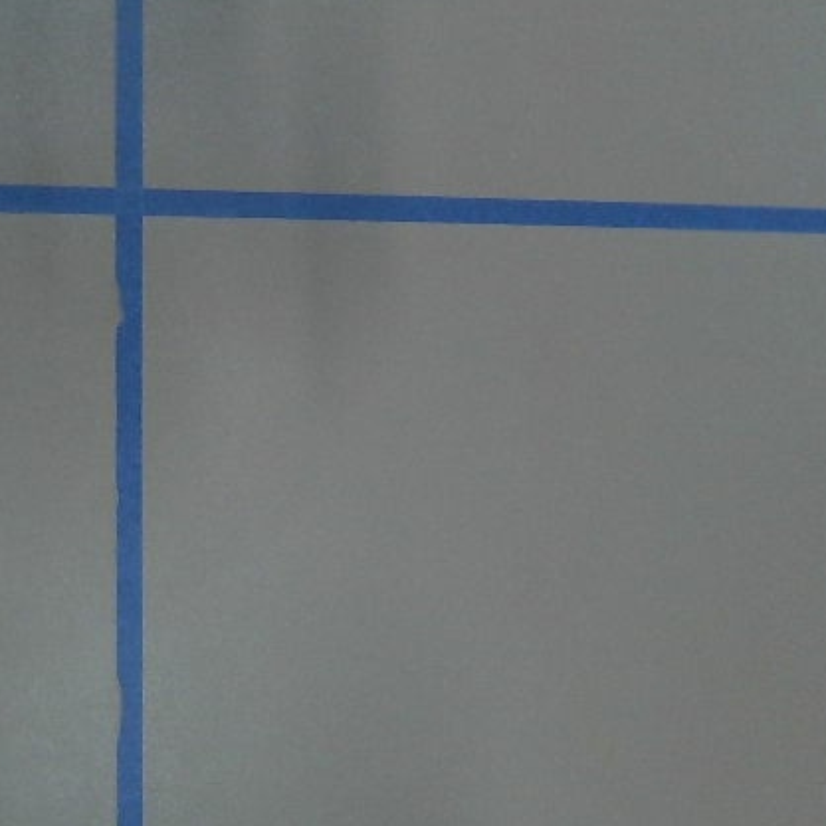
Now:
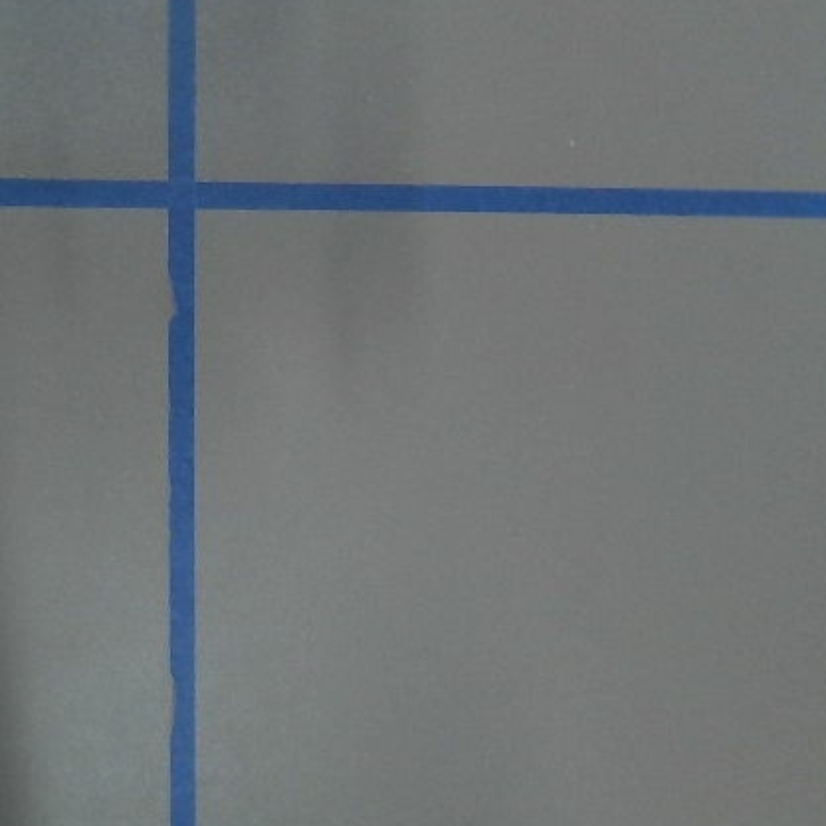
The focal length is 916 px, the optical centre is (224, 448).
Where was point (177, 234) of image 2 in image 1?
[124, 241]
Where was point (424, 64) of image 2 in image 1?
[369, 76]
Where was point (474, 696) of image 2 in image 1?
[418, 699]
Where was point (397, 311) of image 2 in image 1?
[342, 319]
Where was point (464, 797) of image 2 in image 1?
[409, 799]
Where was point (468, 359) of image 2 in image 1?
[412, 367]
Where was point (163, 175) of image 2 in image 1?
[111, 182]
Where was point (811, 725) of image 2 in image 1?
[743, 724]
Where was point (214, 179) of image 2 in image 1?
[163, 186]
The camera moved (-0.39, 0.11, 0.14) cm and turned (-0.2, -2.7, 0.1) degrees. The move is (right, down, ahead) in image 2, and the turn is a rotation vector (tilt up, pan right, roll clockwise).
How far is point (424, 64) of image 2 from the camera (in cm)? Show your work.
Match in image 1: (369, 76)
Lens distortion: small
Without the rotation = (369, 76) rotated by (0.2, 2.7, -0.1) degrees = (413, 69)
Parallax in x = 413 - 424 = -11 px
Pixels from centre = 413 - 224 = 189 px
Depth = (focal length · move right - pixels from centre · move ahead) / parallax = (916 · (-0.39) - 189 · 0.14) / (-11) = (-357.24 - 26.46) / (-11) = -383.7 / (-11) = 34.9 cm
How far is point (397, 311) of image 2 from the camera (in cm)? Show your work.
Match in image 1: (342, 319)
Lens distortion: small
Without the rotation = (342, 319) rotated by (0.2, 2.7, -0.1) degrees = (386, 315)
Parallax in x = 386 - 397 = -11 px
Pixels from centre = 386 - 224 = 162 px
Depth = (focal length · move right - pixels from centre · move ahead) / parallax = (916 · (-0.39) - 162 · 0.14) / (-11) = (-357.24 - 22.68) / (-11) = -379.92 / (-11) = 34.5 cm
